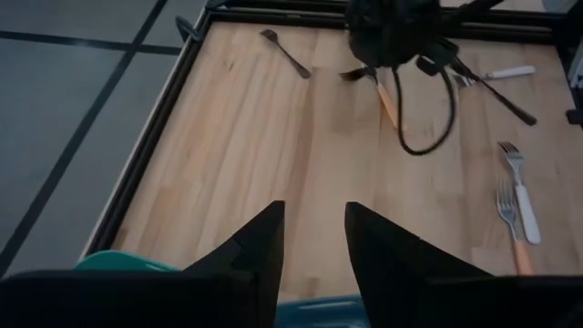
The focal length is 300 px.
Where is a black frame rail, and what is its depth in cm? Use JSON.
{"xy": [498, 25], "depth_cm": 60.6}
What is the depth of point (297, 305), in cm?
29.5
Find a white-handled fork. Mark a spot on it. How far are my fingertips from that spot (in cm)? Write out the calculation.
Where the fingertips would meet: at (320, 218), depth ~ 11.0 cm
White-handled fork: at (515, 158), depth ~ 46.9 cm
Ahead = object depth - fingertip depth = 46.9 - 11.0 = 35.9 cm
Right of the fingertips ~ 34.7 cm
Down from the fingertips ~ -3.2 cm
Distance = sqrt(ahead**2 + right**2 + down**2) = sqrt(35.9**2 + 34.7**2 + (-3.2)**2) = 50.0 cm
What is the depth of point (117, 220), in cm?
45.8
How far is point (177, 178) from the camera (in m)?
0.49
